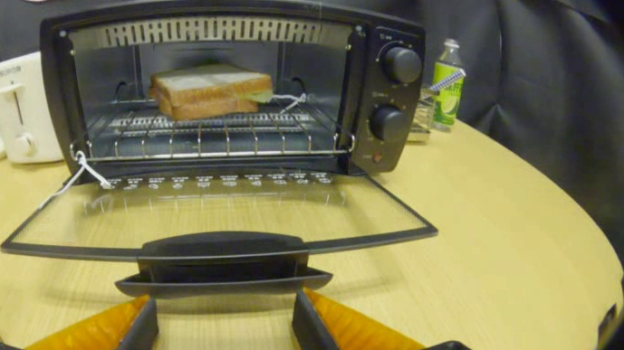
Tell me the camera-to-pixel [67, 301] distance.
4.7 inches
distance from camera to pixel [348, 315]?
4.8 inches
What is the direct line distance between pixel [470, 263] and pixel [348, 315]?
6.4 inches
